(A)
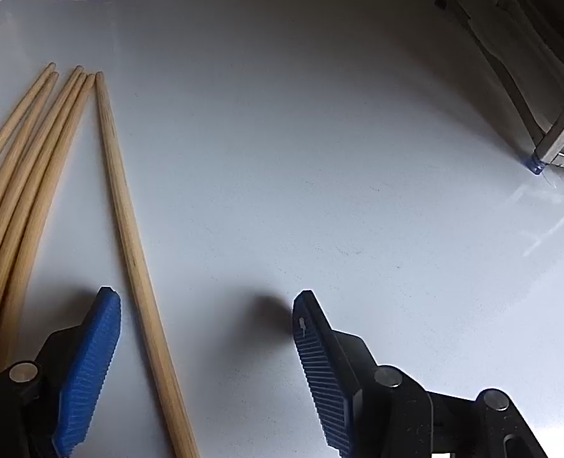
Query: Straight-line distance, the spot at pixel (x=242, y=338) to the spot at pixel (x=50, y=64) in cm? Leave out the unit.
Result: 18.1
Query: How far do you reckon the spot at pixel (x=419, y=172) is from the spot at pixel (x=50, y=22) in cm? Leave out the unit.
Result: 25.1
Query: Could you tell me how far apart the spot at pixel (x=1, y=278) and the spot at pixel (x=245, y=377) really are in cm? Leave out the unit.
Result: 9.2
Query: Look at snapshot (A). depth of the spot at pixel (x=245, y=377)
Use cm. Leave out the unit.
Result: 11.6
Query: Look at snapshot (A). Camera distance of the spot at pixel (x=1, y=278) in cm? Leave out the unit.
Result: 10.9
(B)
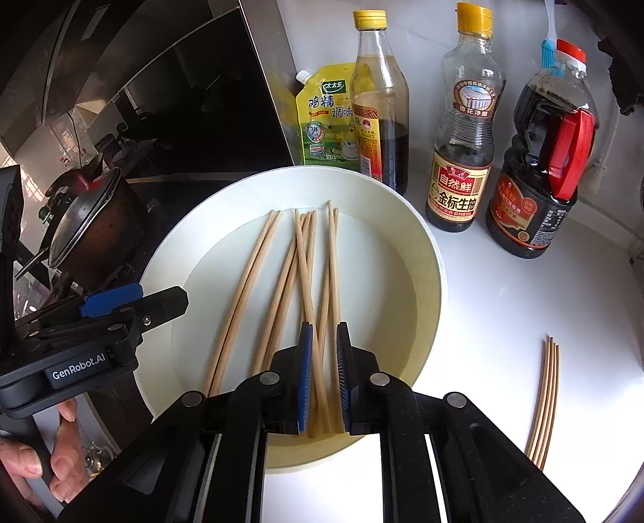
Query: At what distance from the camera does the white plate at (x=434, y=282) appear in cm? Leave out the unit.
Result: 16.7
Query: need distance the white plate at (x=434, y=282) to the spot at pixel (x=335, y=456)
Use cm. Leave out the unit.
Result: 13.4
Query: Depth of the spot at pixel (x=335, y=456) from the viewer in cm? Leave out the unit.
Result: 11.0
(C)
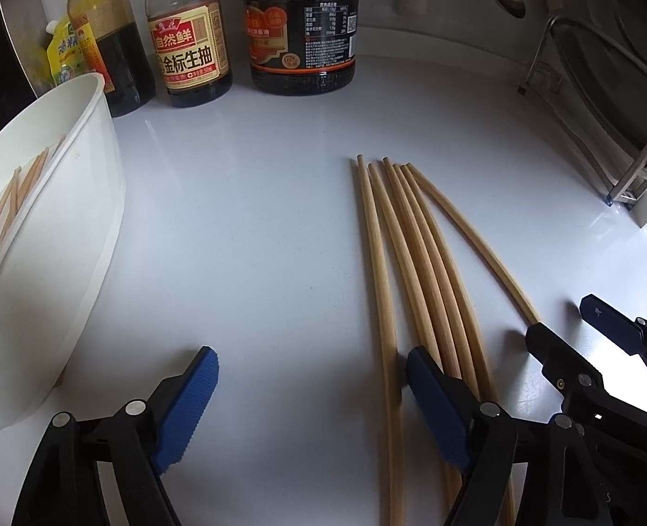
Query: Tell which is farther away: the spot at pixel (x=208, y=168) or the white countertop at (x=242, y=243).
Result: spot at pixel (x=208, y=168)
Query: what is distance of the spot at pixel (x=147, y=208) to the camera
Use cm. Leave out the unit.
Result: 15.8
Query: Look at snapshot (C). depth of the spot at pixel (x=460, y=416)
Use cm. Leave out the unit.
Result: 6.8
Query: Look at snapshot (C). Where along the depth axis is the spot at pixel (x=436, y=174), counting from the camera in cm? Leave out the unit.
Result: 17.7
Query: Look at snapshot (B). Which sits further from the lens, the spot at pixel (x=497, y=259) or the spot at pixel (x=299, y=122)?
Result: spot at pixel (x=299, y=122)
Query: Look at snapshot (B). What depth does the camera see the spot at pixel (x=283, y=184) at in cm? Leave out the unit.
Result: 27.5
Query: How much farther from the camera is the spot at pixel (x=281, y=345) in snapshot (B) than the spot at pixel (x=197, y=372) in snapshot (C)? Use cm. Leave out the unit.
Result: 12.1
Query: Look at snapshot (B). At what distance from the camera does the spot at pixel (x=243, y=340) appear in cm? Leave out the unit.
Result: 22.0
